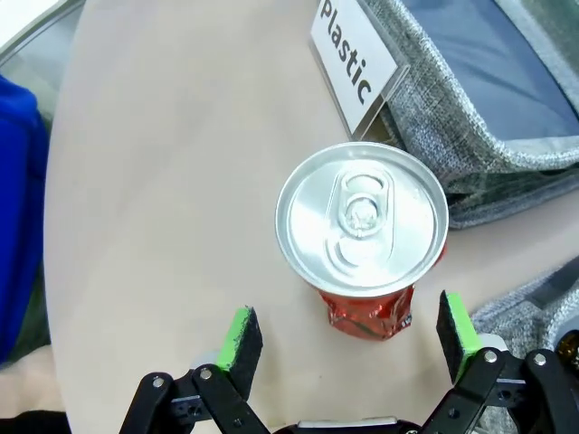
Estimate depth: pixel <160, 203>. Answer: 24 cm
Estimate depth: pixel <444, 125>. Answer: 14 cm
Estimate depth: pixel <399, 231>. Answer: 9 cm
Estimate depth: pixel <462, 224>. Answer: 19 cm
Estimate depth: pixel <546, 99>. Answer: 21 cm
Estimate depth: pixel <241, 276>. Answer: 21 cm
